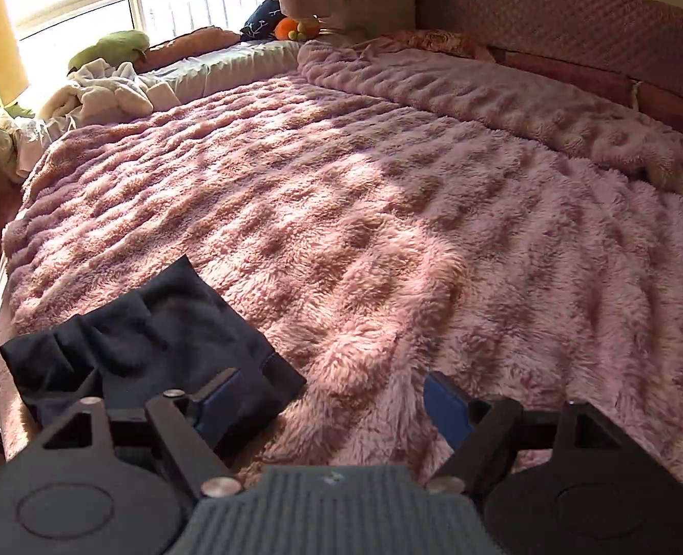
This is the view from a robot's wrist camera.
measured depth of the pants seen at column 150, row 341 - 32 centimeters.
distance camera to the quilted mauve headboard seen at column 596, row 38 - 124 centimeters.
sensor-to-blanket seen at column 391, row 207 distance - 49 centimeters.
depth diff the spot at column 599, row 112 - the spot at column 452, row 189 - 22 centimeters.
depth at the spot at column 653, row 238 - 40 centimeters.
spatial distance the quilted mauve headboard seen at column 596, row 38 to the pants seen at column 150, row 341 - 203 centimeters.
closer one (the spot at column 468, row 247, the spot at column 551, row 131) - The spot at column 468, row 247.
